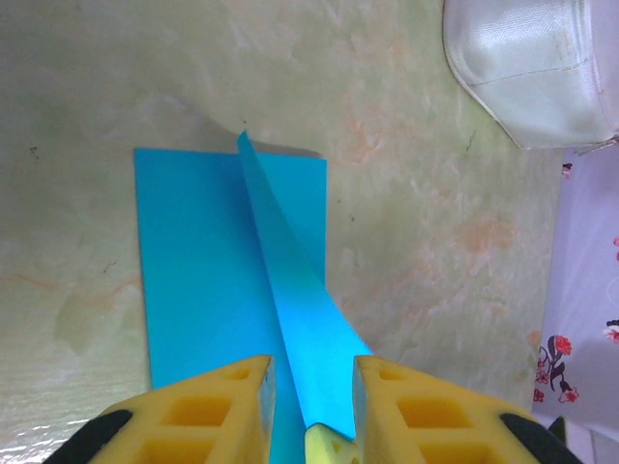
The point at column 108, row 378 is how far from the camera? That's 13.5 centimetres.
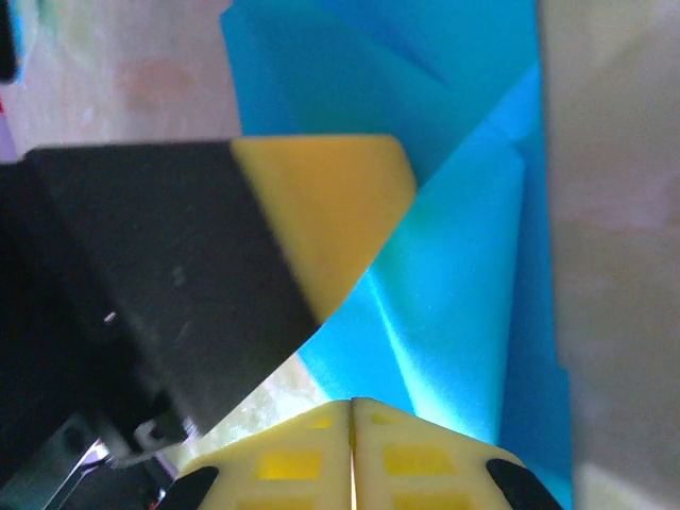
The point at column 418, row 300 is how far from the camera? That's 10.4 centimetres.
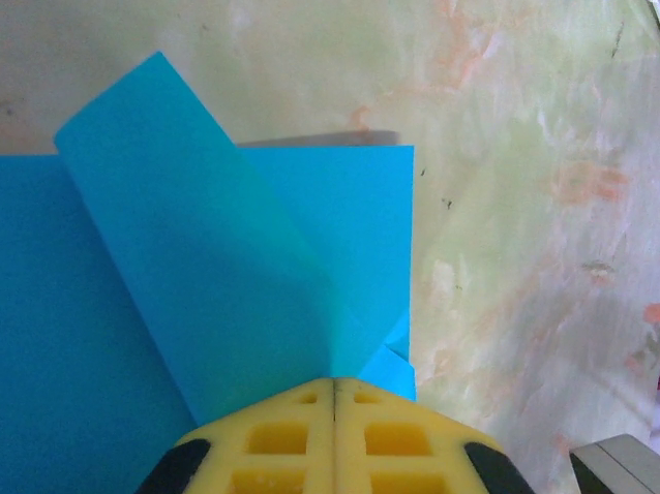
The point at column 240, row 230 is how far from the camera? That's 7.5 centimetres.
